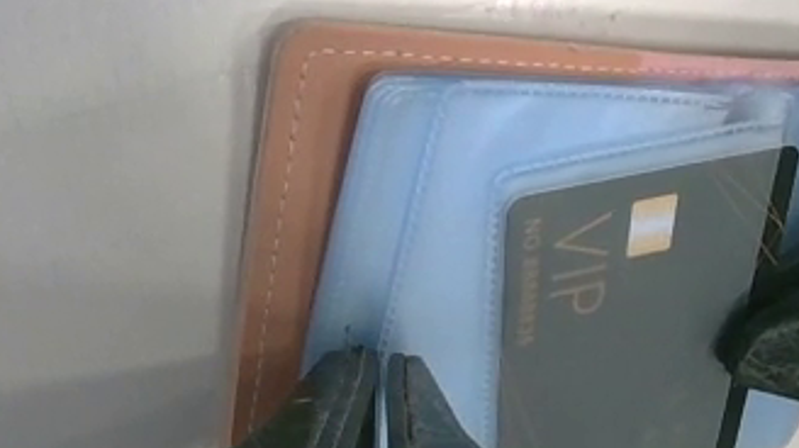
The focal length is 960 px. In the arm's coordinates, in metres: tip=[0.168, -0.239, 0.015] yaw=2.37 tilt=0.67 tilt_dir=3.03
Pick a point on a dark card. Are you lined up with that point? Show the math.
Dark card: pixel (627, 269)
Where the gripper would land, going straight down: (355, 340)
Gap right in the picture ≈ 0.047 m
Gap up in the picture ≈ 0.006 m
Picture right, in the arm's axes = (cos(yaw), sin(yaw)) = (cos(2.37), sin(2.37)) = (-0.717, 0.697)
Picture up, in the arm's axes = (-sin(yaw), cos(yaw)) = (-0.697, -0.717)
Move = gap right × picture right + gap up × picture up = 0.047 × (-0.717, 0.697) + 0.006 × (-0.697, -0.717) = (-0.038, 0.028) m
New position = tip + move = (0.168, -0.239) + (-0.038, 0.028) = (0.130, -0.211) m
Distance to move = √((-0.038)² + 0.028²) = 0.047 m
Lined up (within 0.02 m)? 0.047 ≥ 0.02, so no
